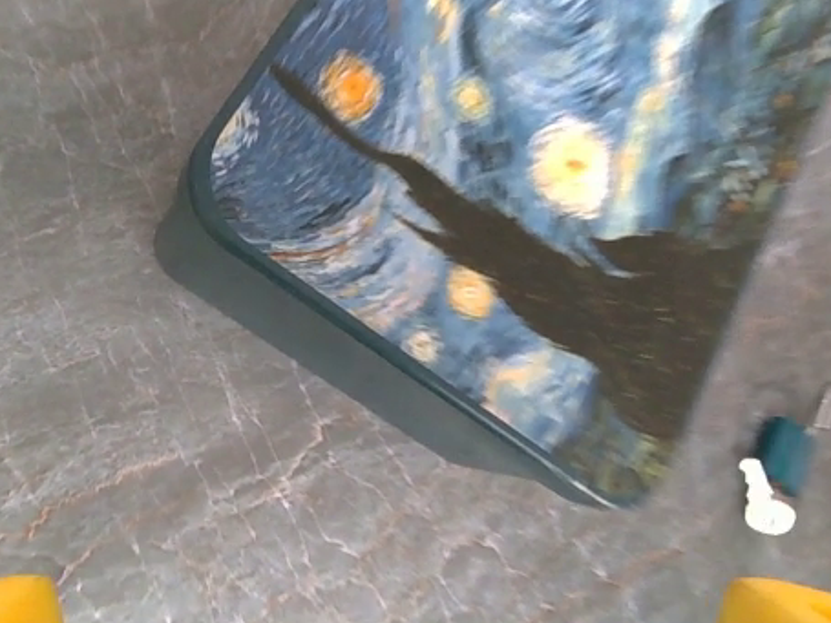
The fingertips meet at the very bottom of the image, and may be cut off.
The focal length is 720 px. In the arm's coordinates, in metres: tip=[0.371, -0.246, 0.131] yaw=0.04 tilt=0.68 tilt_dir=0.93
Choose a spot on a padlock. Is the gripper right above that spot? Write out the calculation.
Padlock: pixel (784, 448)
Spot straight below the gripper: (202, 495)
Offset right in the picture ≈ 0.226 m
Offset up in the picture ≈ 0.002 m
Picture right, in the arm's axes = (cos(yaw), sin(yaw)) = (cos(0.04), sin(0.04)) = (0.999, 0.040)
Picture up, in the arm's axes = (-sin(yaw), cos(yaw)) = (-0.040, 0.999)
Move = offset right * picture right + offset up * picture up = 0.226 * (0.999, 0.040) + 0.002 * (-0.040, 0.999) = (0.226, 0.011) m
New position = tip + move = (0.371, -0.246) + (0.226, 0.011) = (0.597, -0.235) m
Length of the move = sqrt(0.226^2 + 0.011^2) = 0.226 m
Lined up (within 0.02 m)? 0.226 >= 0.02, so no
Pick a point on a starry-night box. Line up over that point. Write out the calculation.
Starry-night box: pixel (534, 161)
Spot straight below the gripper: (202, 495)
Offset right in the picture ≈ 0.056 m
Offset up in the picture ≈ 0.078 m
Picture right, in the arm's axes = (cos(yaw), sin(yaw)) = (cos(0.04), sin(0.04)) = (0.999, 0.040)
Picture up, in the arm's axes = (-sin(yaw), cos(yaw)) = (-0.040, 0.999)
Move = offset right * picture right + offset up * picture up = 0.056 * (0.999, 0.040) + 0.078 * (-0.040, 0.999) = (0.053, 0.080) m
New position = tip + move = (0.371, -0.246) + (0.053, 0.080) = (0.424, -0.166) m
Length of the move = sqrt(0.053^2 + 0.080^2) = 0.096 m
Lined up before moving (within 0.02 m)? 0.096 >= 0.02, so no
